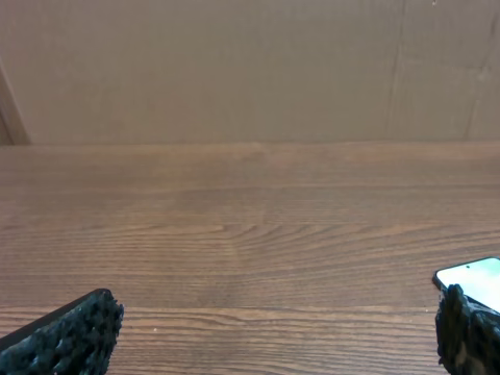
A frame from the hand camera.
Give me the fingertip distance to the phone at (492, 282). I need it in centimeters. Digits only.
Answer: 28.8
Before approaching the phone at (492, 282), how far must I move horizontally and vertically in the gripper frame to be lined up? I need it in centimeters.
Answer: right by 19.0, down by 13.9
